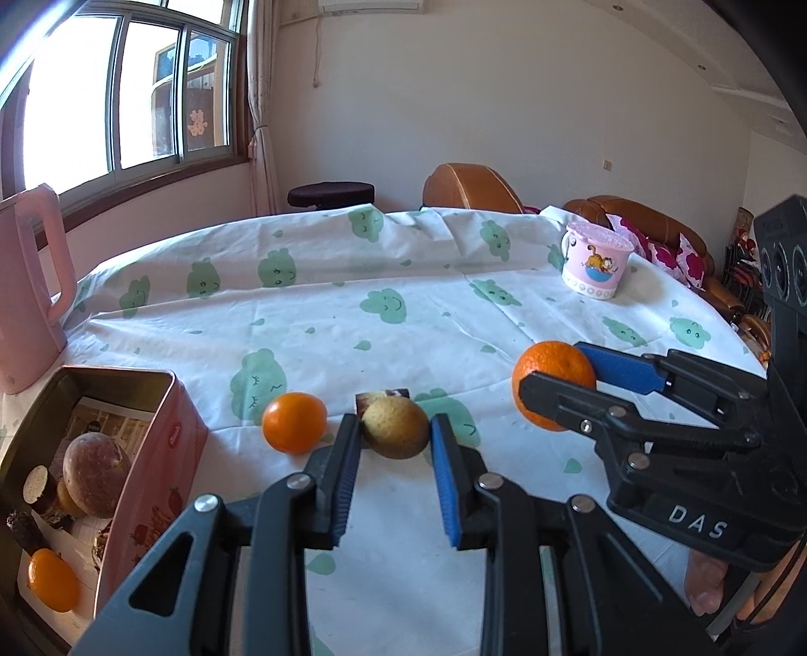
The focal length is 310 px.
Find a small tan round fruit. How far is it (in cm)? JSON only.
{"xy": [396, 424], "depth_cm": 11.2}
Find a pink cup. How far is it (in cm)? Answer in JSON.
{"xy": [595, 254], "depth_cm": 31.9}
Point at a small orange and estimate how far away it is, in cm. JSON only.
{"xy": [295, 420], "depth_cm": 15.6}
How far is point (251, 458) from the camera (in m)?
0.157
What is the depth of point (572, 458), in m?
0.162
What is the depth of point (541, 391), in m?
0.120
